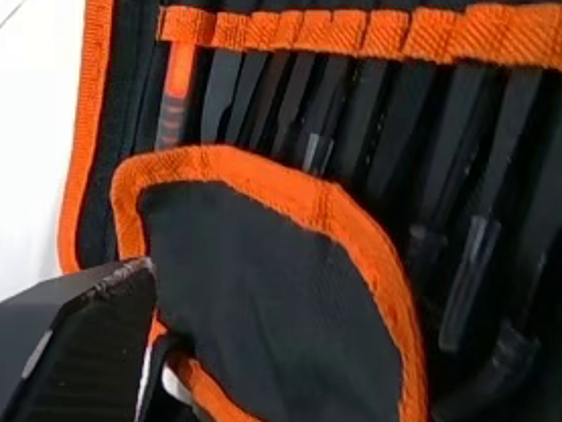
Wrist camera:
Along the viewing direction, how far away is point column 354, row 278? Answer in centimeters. 13.3 centimeters.
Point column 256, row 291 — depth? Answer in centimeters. 16.9 centimeters.
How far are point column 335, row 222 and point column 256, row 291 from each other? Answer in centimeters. 3.6 centimeters.
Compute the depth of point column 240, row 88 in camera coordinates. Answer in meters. 0.203 meters.
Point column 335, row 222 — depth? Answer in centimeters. 14.0 centimeters.
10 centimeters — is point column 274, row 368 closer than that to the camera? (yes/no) No.
